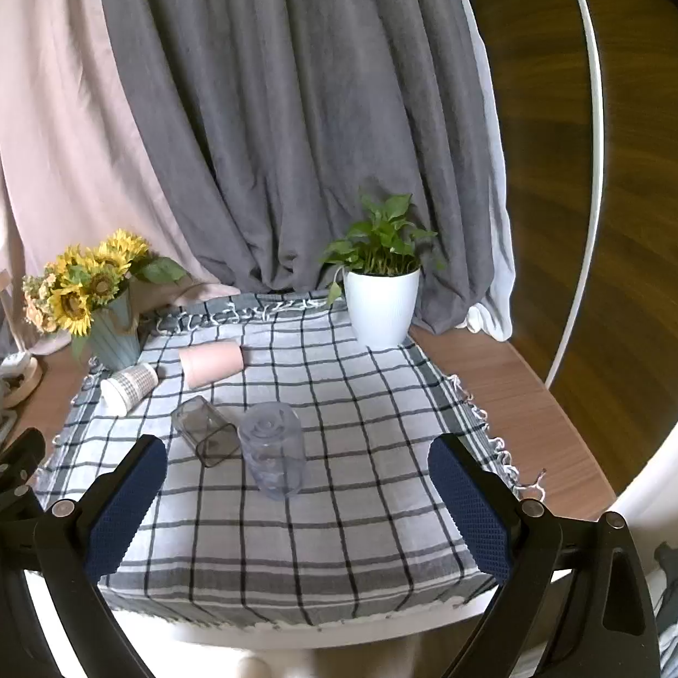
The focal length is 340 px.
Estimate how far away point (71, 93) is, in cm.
43.0
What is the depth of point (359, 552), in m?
0.318
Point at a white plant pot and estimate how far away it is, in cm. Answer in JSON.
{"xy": [381, 303], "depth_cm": 56.1}
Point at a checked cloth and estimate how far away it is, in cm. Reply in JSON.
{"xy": [366, 540], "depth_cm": 33.0}
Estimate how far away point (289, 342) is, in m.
0.675
